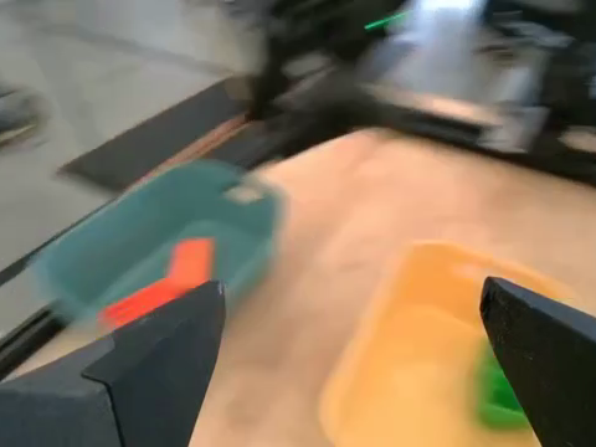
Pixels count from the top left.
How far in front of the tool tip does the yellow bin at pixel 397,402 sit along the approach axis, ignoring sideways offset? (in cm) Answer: About 16.3 cm, forward only.
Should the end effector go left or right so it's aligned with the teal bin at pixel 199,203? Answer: I'm going with left.
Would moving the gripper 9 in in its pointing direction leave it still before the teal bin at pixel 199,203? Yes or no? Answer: yes
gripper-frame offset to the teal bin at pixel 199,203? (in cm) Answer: Move the gripper 14.7 cm left, 7.6 cm down and 34.7 cm forward.
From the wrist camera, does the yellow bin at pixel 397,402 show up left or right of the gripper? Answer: Pretty sure it's right.
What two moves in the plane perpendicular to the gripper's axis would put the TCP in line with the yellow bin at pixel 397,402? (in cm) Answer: It's 5.5 cm right and 19.2 cm down.
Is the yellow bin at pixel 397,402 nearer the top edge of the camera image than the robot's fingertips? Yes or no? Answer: No.
